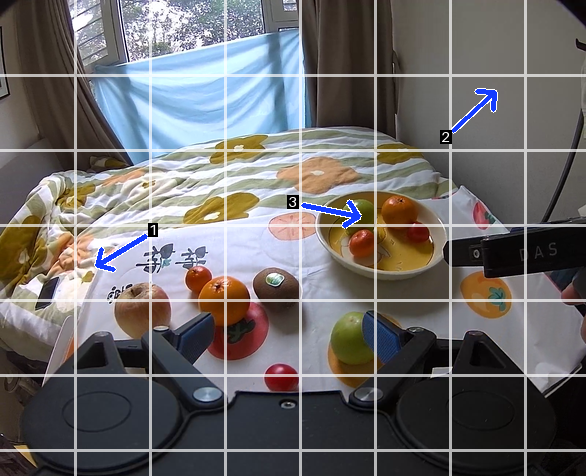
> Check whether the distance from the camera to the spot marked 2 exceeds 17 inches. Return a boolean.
true
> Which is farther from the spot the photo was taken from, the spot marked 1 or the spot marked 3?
spot marked 1
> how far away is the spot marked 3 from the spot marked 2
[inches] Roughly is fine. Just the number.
34
